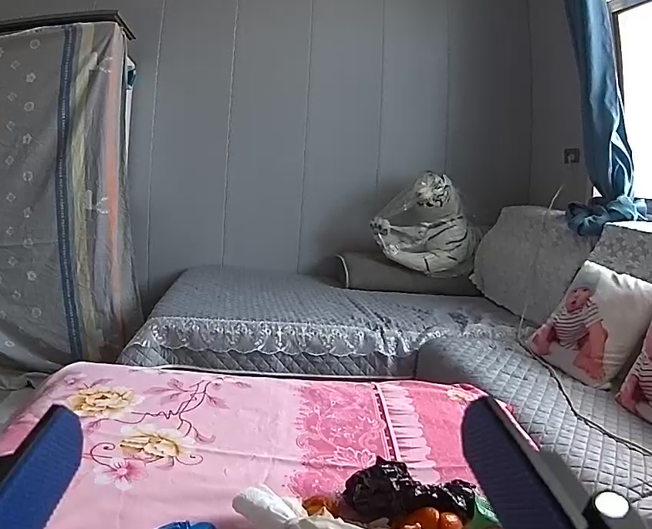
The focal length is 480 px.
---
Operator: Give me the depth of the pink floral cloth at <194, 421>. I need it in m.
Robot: about 0.62 m
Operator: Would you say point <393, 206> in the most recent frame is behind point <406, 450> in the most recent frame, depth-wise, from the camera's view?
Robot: yep
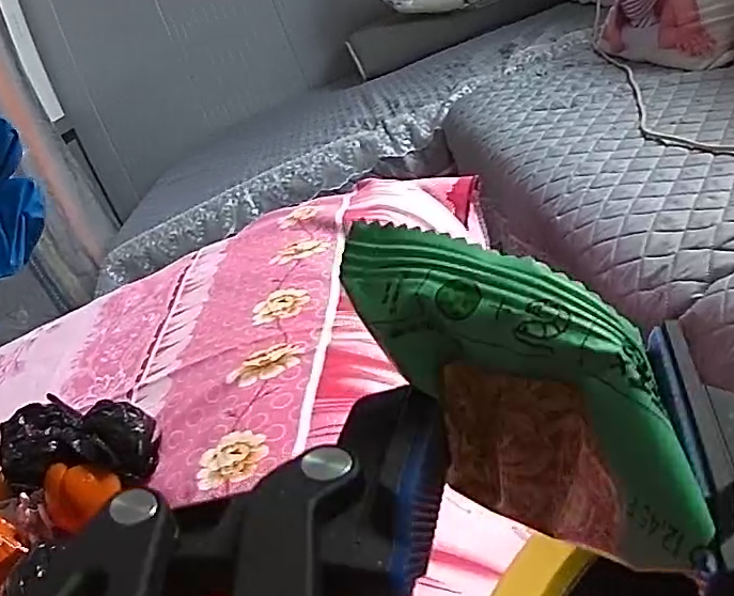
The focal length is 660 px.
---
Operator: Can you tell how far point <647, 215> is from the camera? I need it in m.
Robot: about 0.63 m
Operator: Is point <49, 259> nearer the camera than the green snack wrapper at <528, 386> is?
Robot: nope
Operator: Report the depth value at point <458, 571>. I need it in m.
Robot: about 0.30 m
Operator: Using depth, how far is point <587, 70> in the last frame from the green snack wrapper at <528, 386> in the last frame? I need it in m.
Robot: about 1.24 m
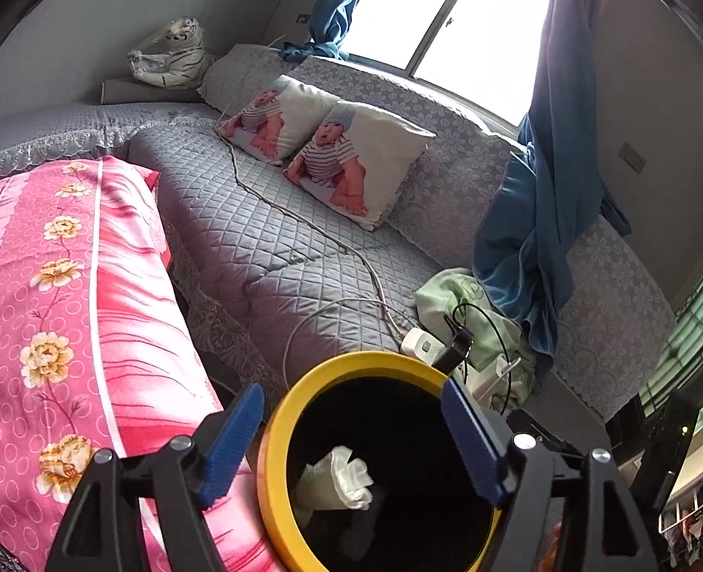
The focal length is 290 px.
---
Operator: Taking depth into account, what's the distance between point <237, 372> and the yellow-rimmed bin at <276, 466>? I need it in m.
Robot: about 0.41 m
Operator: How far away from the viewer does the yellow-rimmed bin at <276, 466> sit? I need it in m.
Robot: about 0.17 m
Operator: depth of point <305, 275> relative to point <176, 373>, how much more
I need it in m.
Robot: about 0.32 m
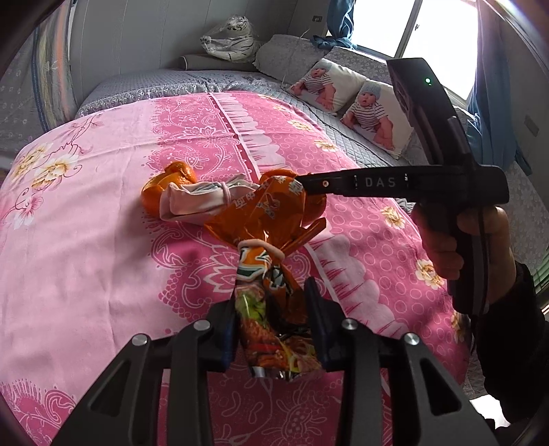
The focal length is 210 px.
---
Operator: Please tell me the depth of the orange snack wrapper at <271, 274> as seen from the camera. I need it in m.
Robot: about 0.11 m
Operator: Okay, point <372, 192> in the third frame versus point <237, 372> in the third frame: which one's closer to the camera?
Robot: point <237, 372> in the third frame
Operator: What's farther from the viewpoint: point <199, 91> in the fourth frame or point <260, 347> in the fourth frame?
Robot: point <199, 91> in the fourth frame
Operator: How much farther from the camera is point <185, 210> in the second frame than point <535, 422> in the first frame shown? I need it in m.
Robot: 0.61 m
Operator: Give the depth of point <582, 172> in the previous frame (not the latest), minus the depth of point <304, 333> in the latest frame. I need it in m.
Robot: 0.48 m
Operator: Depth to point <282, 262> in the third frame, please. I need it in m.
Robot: about 0.54 m
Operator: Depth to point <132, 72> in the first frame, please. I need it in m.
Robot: about 2.07 m
